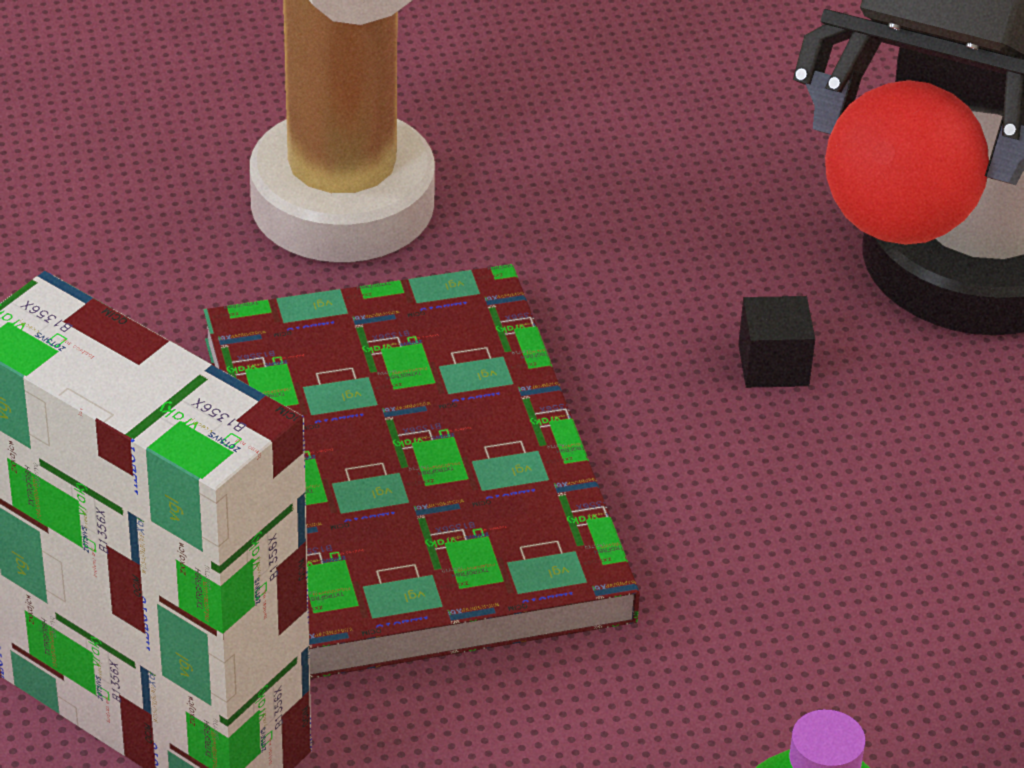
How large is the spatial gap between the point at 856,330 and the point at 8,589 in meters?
0.505

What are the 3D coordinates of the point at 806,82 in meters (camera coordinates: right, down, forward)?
(0.121, -0.124, 1.289)

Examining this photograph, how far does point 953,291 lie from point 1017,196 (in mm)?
61

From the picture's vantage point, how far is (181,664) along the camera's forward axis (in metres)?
1.384

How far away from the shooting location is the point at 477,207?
5.788ft

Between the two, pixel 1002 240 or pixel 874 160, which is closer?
pixel 874 160

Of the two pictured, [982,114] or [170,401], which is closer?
[170,401]

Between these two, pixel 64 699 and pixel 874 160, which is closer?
pixel 874 160

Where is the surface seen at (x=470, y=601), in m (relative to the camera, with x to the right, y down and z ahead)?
(-0.020, 0.105, 1.514)

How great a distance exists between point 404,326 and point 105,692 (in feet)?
1.000

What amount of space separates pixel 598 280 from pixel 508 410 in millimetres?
140

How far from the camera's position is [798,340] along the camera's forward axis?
164.1 cm

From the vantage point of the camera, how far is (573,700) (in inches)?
59.01

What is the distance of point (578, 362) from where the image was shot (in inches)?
65.85

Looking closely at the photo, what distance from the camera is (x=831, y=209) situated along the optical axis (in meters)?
1.772

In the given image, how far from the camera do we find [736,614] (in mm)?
1543

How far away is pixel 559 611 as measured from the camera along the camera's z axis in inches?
59.82
